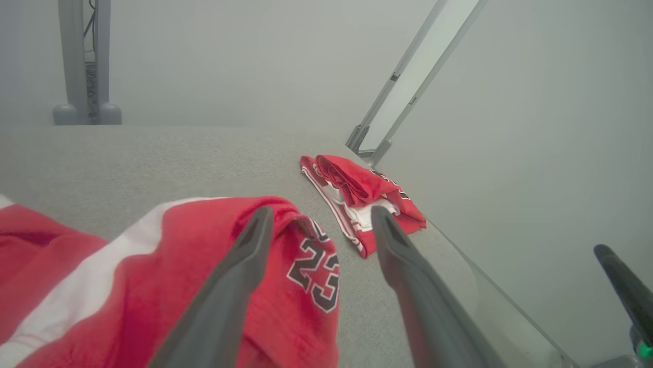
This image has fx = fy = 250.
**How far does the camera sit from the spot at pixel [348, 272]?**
0.294 m

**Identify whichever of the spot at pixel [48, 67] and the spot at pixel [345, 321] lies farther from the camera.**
The spot at pixel [48, 67]

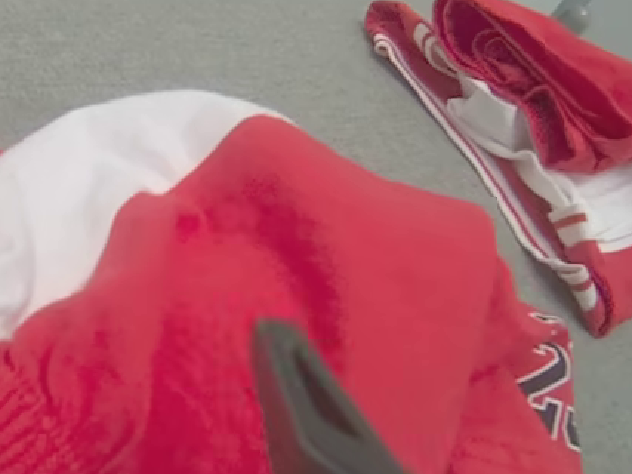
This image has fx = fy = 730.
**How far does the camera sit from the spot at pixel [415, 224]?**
0.169 m

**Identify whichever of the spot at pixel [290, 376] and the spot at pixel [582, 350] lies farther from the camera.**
The spot at pixel [582, 350]

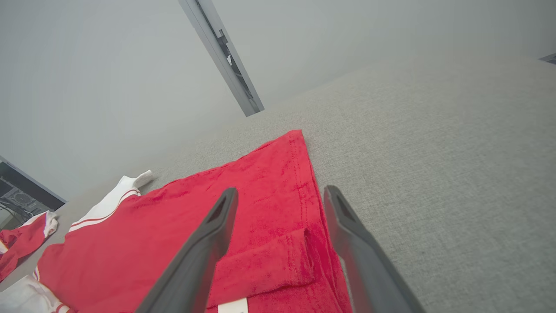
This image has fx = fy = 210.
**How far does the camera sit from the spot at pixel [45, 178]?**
0.888 m

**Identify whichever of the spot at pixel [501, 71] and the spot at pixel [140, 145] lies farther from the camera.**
The spot at pixel [140, 145]

